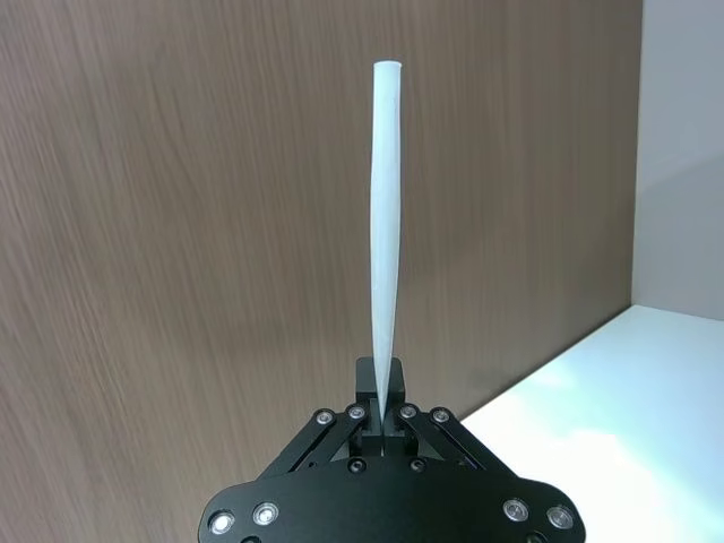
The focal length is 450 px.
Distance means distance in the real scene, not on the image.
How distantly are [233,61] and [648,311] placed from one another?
2.349ft

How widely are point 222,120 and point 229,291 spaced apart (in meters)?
0.116

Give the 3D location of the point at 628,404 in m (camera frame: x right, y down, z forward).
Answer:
(0.300, 0.146, 0.494)

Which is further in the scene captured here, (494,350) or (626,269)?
(626,269)

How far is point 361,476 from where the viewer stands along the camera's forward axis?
106 millimetres

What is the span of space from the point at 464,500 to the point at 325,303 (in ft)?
0.897

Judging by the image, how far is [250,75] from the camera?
0.300 meters

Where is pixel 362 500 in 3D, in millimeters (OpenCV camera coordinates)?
(0, 51, 99)

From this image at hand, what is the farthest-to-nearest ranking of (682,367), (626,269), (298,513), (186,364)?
(626,269) → (682,367) → (186,364) → (298,513)

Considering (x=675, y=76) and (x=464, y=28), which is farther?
(x=675, y=76)

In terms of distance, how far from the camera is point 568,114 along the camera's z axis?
53.5cm

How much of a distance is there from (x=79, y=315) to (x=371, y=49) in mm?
284

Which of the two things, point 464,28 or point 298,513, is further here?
point 464,28

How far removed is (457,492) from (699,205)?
2.318ft

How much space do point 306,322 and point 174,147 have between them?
16.2cm

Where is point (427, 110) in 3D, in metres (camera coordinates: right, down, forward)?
(0.060, -0.147, 0.399)

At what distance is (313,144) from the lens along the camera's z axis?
337 mm

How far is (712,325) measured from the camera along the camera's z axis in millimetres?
643

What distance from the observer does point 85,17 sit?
23.7 cm

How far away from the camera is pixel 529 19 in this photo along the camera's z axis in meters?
0.463

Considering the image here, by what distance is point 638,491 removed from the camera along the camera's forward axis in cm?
37.6

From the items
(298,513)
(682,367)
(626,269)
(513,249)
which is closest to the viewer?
(298,513)

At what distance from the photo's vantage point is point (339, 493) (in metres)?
0.101
